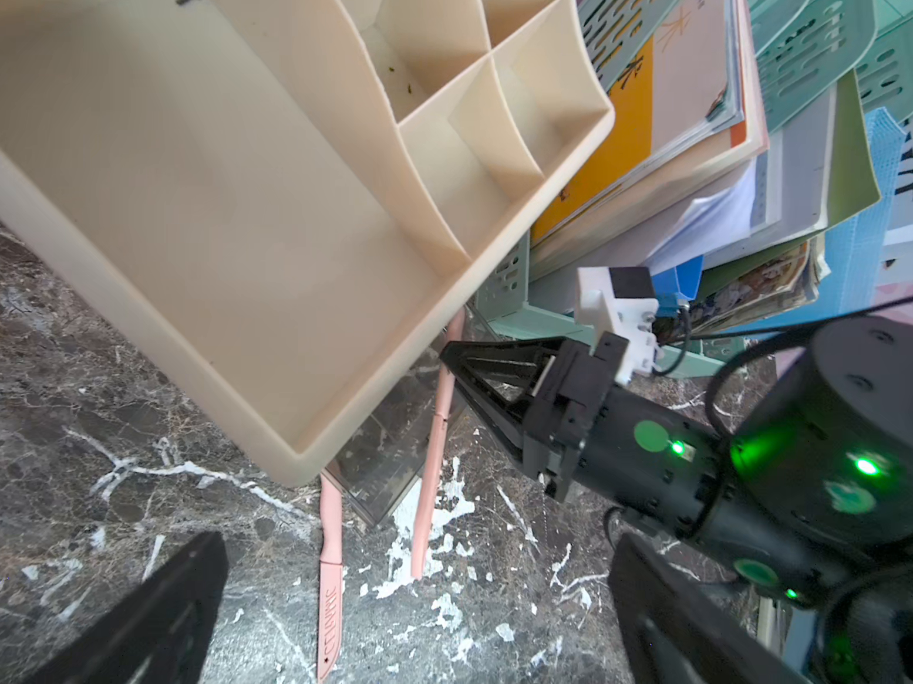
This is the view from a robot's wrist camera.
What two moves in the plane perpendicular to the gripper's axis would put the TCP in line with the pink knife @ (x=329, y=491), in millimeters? Left: 76 millimeters, down: 188 millimeters
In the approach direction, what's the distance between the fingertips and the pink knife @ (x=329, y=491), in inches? 7.4 inches
